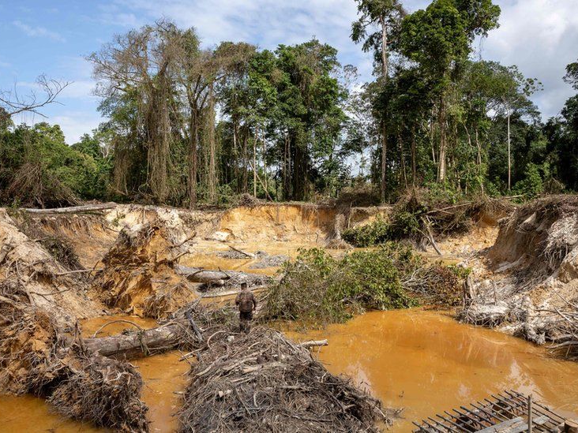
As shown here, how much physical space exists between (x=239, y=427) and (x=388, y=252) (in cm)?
969

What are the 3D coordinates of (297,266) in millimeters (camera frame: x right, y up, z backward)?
(192, -1245, -10634)

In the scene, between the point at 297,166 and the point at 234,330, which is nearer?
the point at 234,330

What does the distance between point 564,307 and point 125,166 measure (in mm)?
24427

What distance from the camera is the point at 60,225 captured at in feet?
50.6

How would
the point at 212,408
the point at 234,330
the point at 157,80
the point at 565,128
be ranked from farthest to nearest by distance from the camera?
the point at 565,128
the point at 157,80
the point at 234,330
the point at 212,408

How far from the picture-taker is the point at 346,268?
11463mm

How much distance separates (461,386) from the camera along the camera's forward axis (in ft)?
23.0

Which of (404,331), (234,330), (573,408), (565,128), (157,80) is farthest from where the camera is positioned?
(565,128)

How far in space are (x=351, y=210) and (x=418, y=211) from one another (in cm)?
447

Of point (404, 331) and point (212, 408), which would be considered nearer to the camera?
point (212, 408)

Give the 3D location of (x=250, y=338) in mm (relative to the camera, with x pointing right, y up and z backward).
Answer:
(-592, -1866, -6427)

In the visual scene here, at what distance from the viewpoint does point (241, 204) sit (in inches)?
1033

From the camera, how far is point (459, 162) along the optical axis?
25.7 metres

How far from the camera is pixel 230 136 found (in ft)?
106

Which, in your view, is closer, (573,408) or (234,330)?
(573,408)

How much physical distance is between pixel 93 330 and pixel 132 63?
19.0m

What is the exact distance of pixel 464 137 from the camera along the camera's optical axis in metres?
32.3

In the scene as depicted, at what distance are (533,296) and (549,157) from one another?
75.0 feet

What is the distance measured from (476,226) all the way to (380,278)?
10064mm

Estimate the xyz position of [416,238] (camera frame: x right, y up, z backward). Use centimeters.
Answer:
(595, -104, -2036)

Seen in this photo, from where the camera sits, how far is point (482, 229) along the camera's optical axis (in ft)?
64.1

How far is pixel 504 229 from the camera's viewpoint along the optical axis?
575 inches
